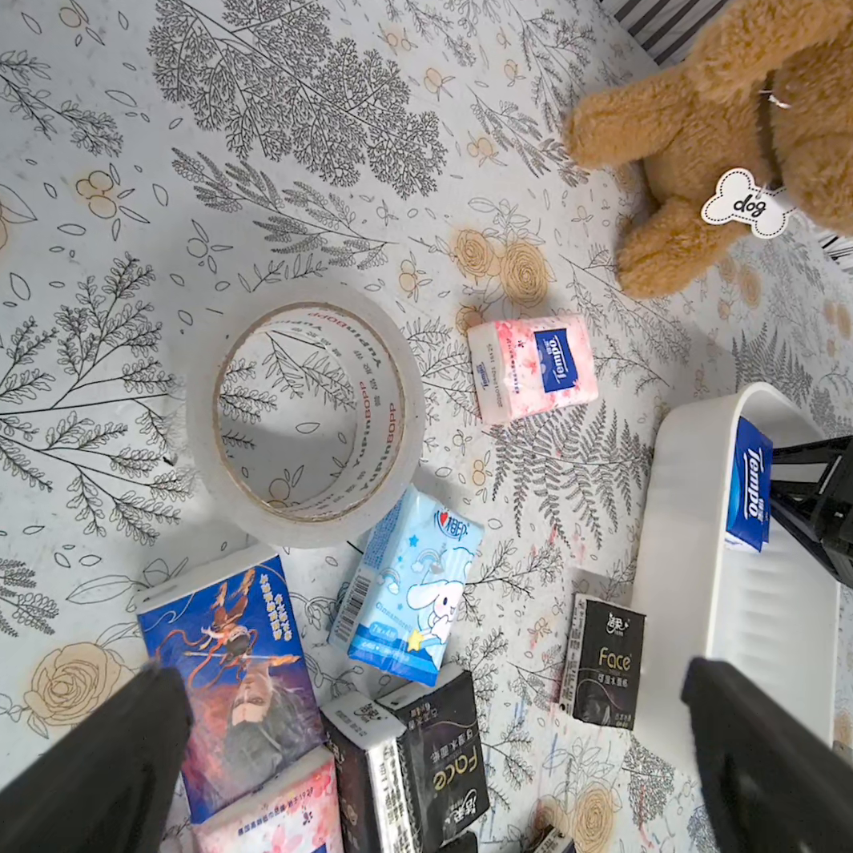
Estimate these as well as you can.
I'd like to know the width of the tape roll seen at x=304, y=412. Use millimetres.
Just about 94 millimetres.
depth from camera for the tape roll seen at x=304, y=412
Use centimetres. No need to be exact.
The camera is 25 centimetres from the tape roll seen at x=304, y=412.
